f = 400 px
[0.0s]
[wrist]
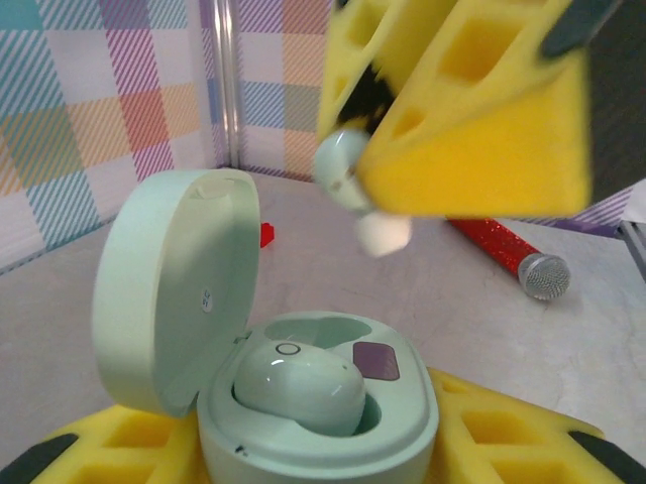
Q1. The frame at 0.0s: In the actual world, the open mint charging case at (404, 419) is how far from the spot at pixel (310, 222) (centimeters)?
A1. 55.0 centimeters

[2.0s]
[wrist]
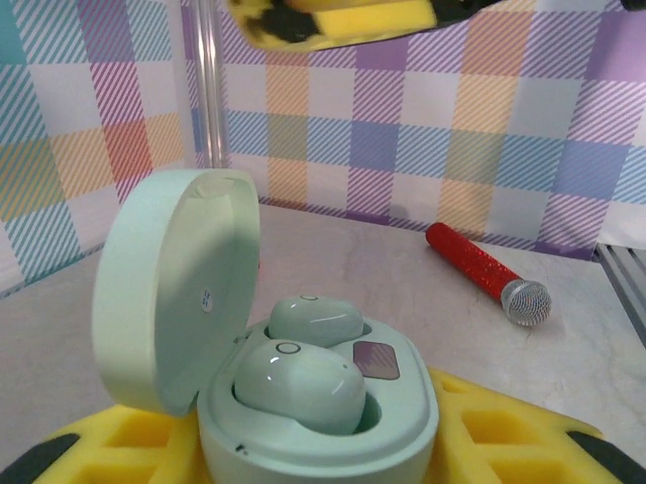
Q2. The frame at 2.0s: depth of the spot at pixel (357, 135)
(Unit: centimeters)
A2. 73.8 centimeters

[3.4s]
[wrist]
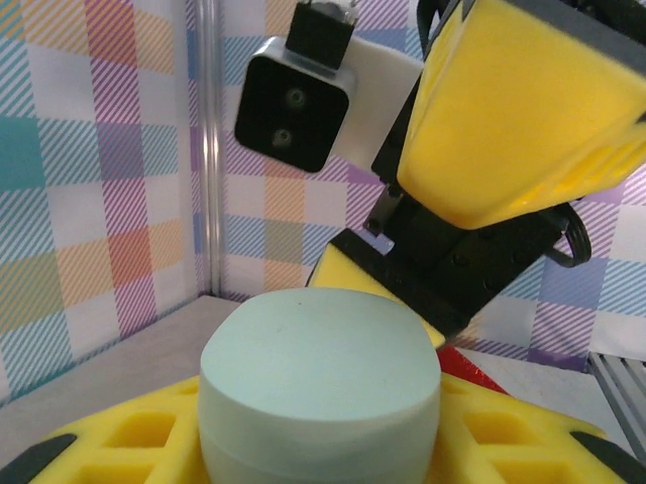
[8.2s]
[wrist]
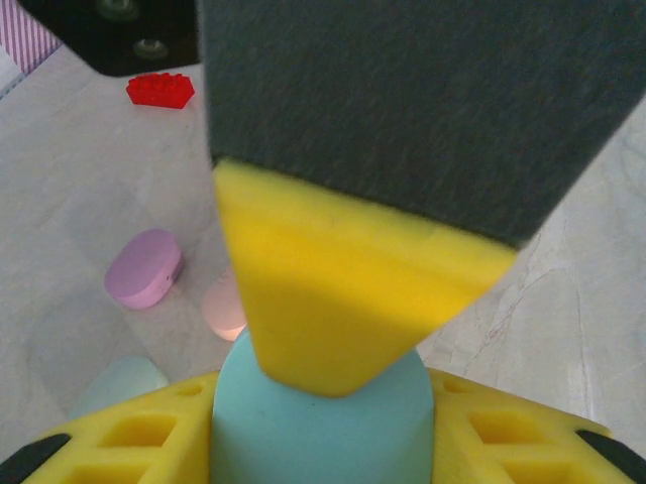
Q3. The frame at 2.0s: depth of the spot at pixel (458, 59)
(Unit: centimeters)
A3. 63.1 centimeters

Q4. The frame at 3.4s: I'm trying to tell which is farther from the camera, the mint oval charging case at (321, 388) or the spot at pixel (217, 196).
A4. the spot at pixel (217, 196)

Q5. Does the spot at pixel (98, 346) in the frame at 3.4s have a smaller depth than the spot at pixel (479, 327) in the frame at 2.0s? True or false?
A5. false

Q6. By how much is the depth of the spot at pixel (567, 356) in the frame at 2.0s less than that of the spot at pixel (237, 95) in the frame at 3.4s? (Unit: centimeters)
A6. 38.2 centimeters

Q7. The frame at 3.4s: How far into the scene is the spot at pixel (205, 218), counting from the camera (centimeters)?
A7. 84.7 centimeters

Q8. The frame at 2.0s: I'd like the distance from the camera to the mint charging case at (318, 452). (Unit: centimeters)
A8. 5.1 centimeters

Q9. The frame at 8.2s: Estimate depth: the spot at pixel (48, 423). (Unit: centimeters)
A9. 24.5 centimeters

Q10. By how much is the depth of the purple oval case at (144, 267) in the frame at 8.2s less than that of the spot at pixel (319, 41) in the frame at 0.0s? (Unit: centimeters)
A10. 43.5 centimeters

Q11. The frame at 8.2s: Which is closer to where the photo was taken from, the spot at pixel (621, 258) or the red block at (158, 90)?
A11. the spot at pixel (621, 258)

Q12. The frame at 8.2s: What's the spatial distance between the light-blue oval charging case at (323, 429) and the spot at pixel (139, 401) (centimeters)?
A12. 3.4 centimeters

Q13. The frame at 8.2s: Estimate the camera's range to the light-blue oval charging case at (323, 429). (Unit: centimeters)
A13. 6.4 centimeters

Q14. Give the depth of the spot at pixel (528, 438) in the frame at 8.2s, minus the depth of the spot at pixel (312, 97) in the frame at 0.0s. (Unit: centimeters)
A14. -69.8 centimeters

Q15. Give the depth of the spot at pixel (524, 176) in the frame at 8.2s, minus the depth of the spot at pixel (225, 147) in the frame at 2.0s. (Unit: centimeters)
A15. -80.5 centimeters

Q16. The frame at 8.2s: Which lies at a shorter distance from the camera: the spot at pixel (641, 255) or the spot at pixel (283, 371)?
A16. the spot at pixel (283, 371)

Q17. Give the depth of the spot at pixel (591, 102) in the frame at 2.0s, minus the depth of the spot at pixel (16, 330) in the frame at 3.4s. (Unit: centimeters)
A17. 8.2 centimeters

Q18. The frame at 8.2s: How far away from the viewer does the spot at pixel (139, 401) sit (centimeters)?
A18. 7.1 centimeters

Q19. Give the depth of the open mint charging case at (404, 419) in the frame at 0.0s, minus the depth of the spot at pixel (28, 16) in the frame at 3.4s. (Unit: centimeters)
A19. -41.9 centimeters

